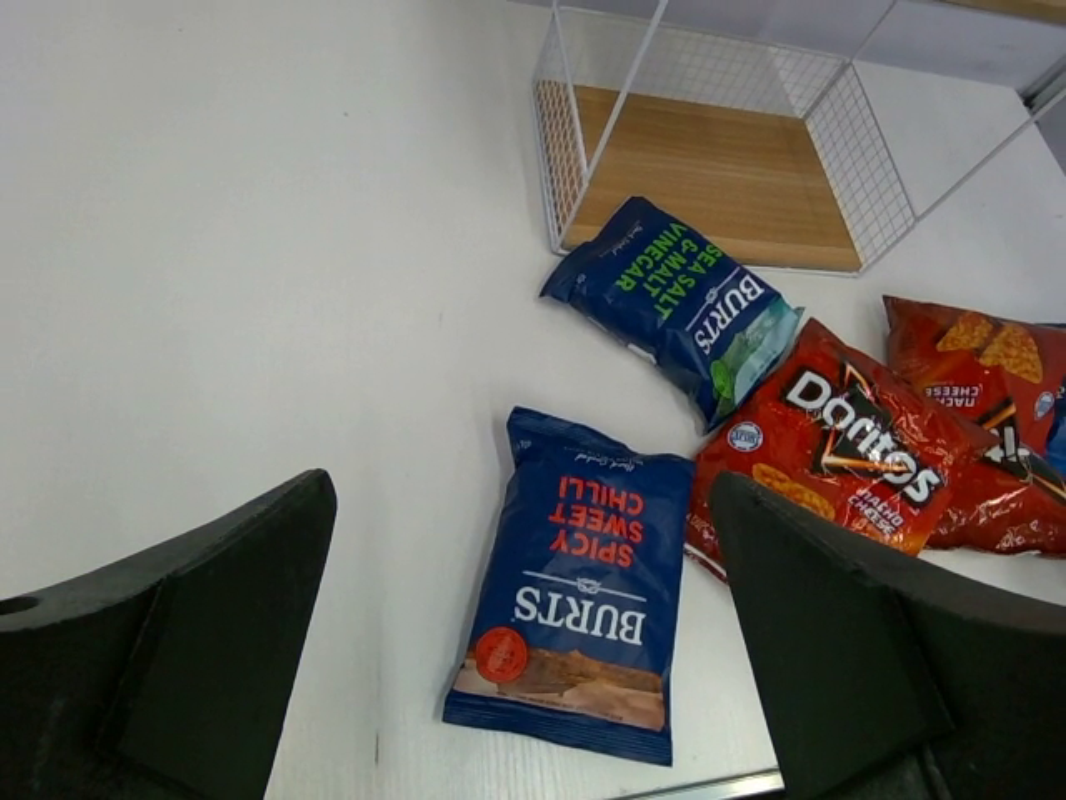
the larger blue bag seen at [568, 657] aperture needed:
11.8 cm
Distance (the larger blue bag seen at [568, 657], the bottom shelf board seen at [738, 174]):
46.6 cm
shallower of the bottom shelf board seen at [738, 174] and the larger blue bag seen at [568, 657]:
the larger blue bag
